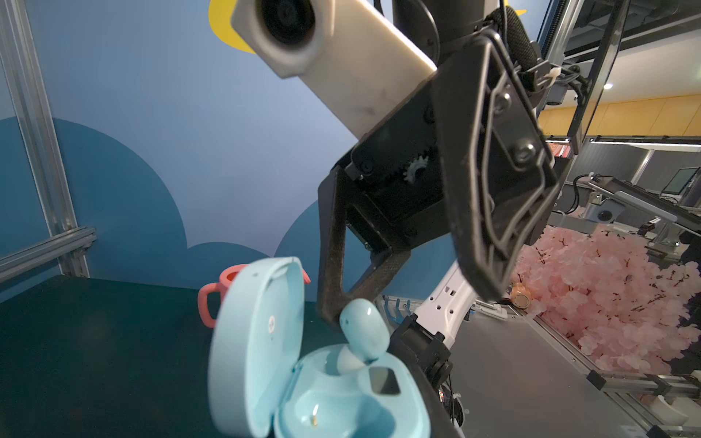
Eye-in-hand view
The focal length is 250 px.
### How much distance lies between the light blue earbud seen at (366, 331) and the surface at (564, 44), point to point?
27.7 in

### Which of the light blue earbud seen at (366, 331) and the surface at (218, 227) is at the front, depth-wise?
the light blue earbud seen at (366, 331)

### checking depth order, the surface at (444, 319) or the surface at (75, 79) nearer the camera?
the surface at (444, 319)

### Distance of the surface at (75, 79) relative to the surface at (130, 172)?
6.3 in

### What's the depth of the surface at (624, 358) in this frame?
23.2 in

